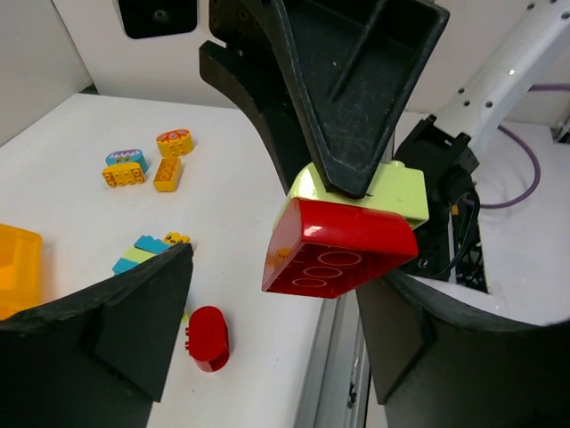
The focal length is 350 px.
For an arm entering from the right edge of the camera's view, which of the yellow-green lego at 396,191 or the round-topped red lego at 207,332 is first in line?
The yellow-green lego
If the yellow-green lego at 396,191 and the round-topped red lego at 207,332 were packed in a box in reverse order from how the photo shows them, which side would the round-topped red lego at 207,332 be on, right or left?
Right
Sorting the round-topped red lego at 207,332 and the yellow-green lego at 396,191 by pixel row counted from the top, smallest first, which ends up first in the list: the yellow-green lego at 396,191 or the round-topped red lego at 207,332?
The yellow-green lego
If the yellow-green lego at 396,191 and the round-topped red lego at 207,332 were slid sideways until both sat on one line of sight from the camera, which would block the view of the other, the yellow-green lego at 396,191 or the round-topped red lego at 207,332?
The yellow-green lego
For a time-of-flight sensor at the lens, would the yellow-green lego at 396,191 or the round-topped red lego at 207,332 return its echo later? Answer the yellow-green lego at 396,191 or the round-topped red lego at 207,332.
The round-topped red lego
